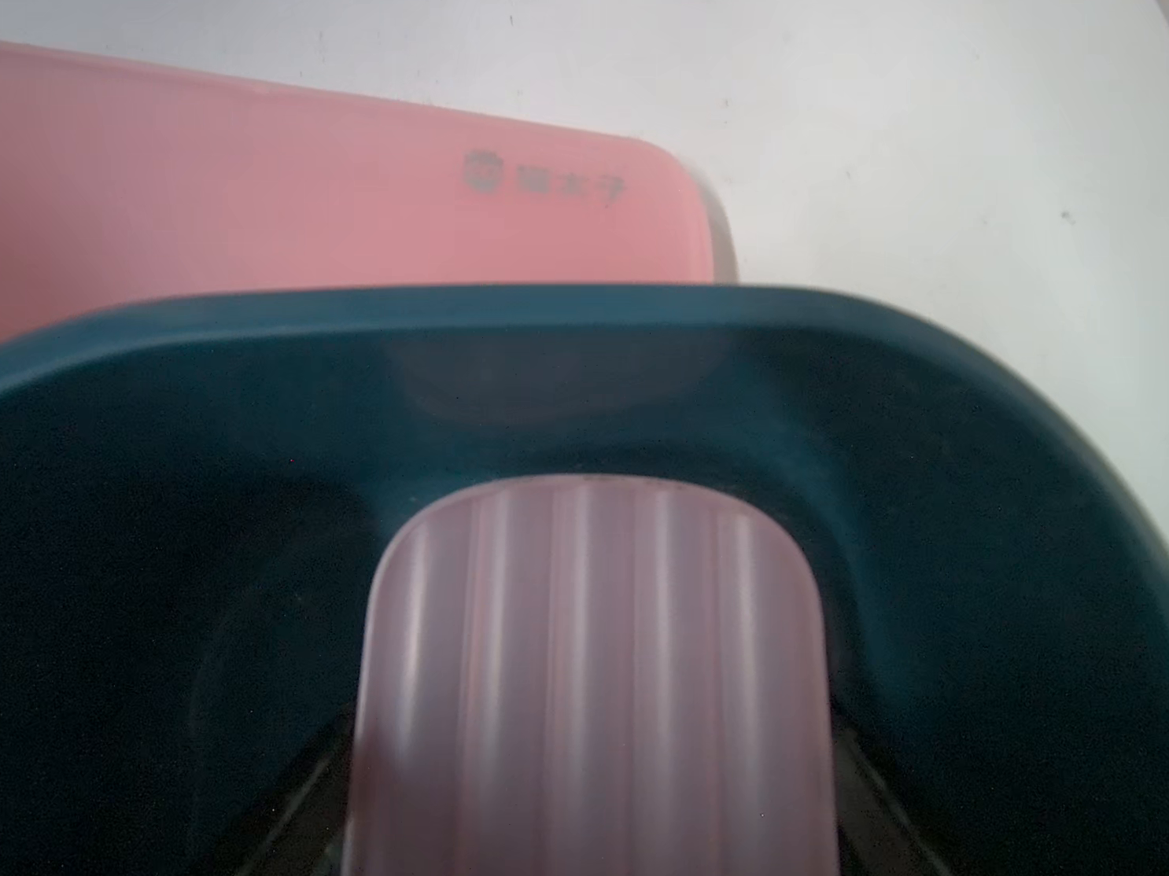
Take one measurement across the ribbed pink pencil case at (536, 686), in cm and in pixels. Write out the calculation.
True size ≈ 6.5 cm
Opposite edges: (359, 686), (828, 686)
Size in the image = 828 − 359 = 469 px
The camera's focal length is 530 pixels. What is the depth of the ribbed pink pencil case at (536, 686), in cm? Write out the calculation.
Depth = focal length × true size ÷ size in the image = 530 × 6.5 ÷ 469 = 7.3 cm
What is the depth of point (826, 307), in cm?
6.7
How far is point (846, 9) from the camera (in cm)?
18.4
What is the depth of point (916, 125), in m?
0.174
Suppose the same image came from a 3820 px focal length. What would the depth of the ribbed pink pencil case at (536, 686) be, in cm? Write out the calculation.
Depth = focal length × true size ÷ size in the image = 3820 × 6.5 ÷ 469 = 52.9 cm
